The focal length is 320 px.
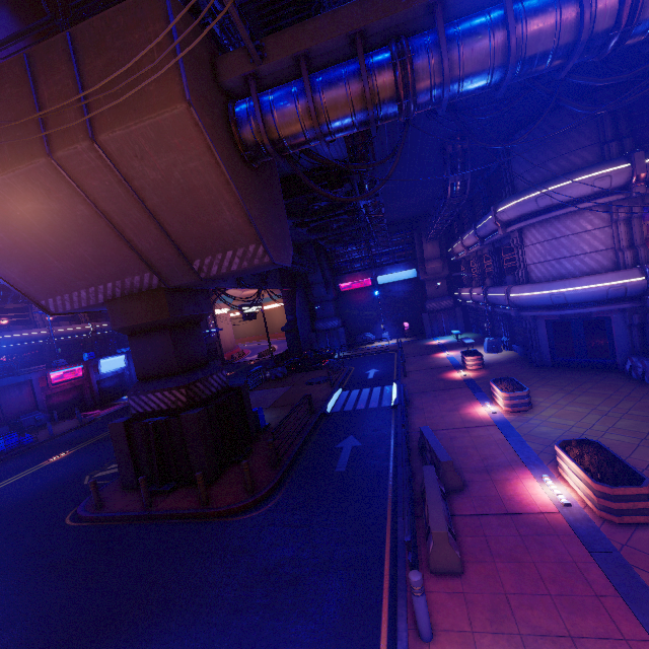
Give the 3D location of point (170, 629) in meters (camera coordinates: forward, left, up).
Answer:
(6.54, 3.10, -6.14)

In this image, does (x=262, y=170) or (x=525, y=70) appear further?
(x=262, y=170)

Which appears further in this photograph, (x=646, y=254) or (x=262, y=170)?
(x=646, y=254)

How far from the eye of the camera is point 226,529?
937 cm

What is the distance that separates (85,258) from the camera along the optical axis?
1116 centimetres

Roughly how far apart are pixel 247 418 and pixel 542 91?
51.8ft

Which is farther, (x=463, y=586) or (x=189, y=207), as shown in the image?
(x=189, y=207)

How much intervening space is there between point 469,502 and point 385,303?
106ft

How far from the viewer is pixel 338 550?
7785 millimetres

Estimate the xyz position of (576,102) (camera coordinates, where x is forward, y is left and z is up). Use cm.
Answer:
(898, -697, 613)

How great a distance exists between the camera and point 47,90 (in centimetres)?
841

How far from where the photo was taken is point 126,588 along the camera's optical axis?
7.86 metres

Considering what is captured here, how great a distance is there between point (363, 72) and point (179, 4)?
468cm

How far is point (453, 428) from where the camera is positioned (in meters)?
12.6

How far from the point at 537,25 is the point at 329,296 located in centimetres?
3071

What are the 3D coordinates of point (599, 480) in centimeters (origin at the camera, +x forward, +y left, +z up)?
(700, -594, -336)

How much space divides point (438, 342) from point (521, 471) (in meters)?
23.0

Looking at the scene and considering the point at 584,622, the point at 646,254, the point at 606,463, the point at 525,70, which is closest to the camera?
the point at 584,622

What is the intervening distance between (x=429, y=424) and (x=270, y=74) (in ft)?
43.8

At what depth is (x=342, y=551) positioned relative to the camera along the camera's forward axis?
25.4ft

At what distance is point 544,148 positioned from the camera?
15531mm

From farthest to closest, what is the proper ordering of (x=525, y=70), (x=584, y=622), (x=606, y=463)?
1. (x=525, y=70)
2. (x=606, y=463)
3. (x=584, y=622)

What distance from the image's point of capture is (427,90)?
8594 mm
